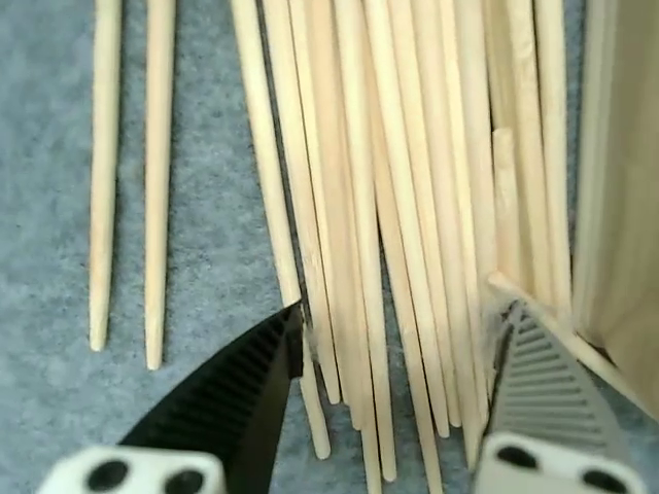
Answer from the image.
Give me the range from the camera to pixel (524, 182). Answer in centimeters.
12.3 cm
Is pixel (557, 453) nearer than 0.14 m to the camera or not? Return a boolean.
True
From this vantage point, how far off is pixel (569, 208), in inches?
5.1 in
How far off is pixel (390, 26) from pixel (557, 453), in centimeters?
9.0 cm
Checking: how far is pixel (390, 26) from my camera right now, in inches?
4.1 in
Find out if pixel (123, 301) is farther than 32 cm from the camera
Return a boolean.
False
